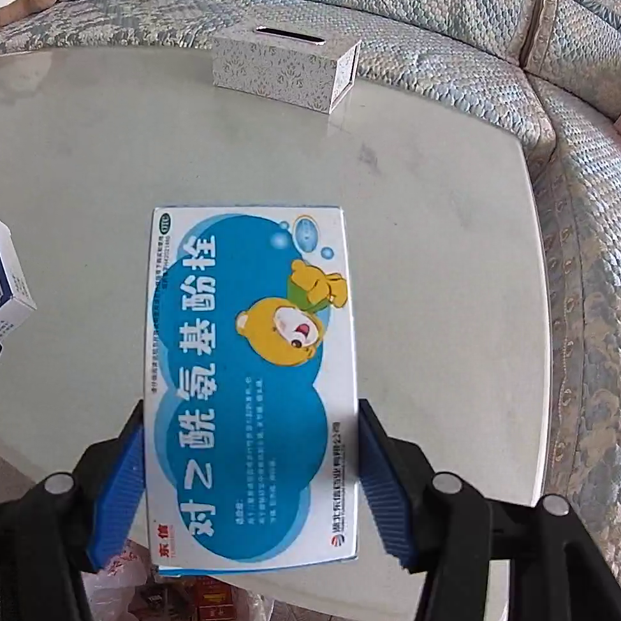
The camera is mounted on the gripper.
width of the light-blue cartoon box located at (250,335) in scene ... 6 centimetres
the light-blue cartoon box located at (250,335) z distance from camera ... 11 centimetres
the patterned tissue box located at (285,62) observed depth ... 45 centimetres
